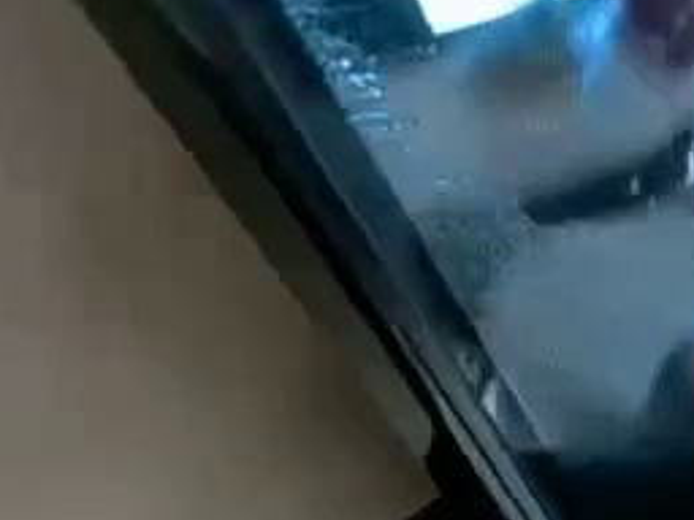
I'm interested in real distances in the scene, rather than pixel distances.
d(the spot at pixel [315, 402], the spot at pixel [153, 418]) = 2cm
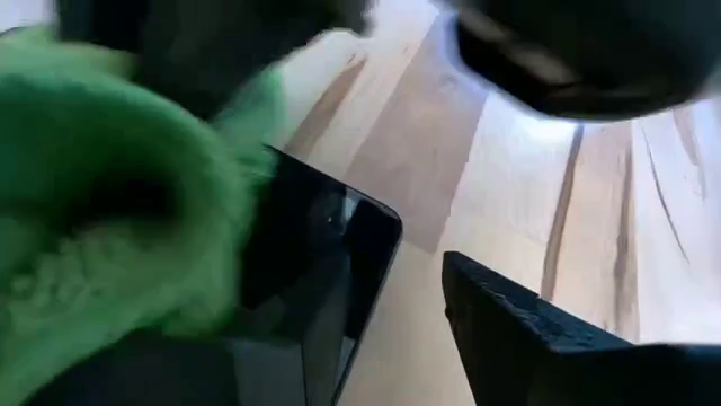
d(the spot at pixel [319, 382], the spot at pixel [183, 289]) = 3cm
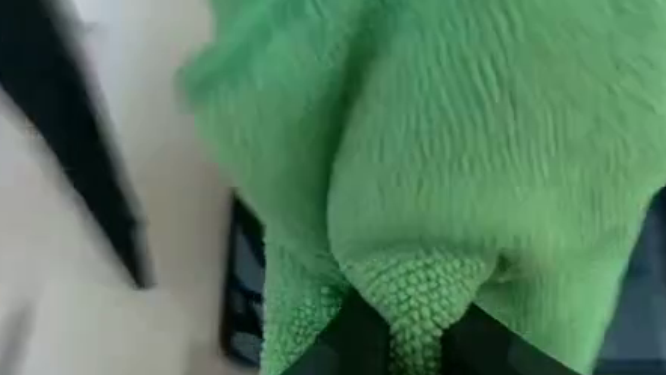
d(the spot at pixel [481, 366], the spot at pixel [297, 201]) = 4cm
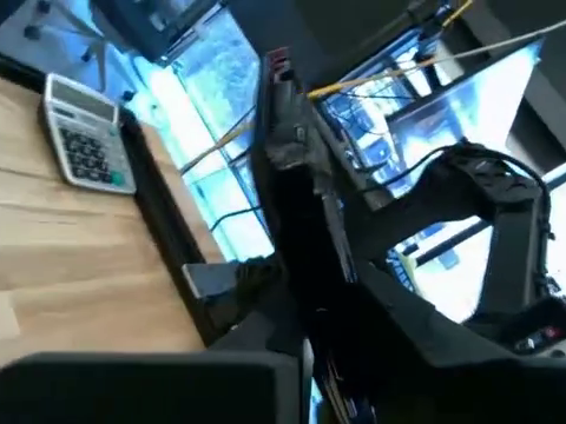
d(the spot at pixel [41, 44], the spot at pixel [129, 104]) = 63cm
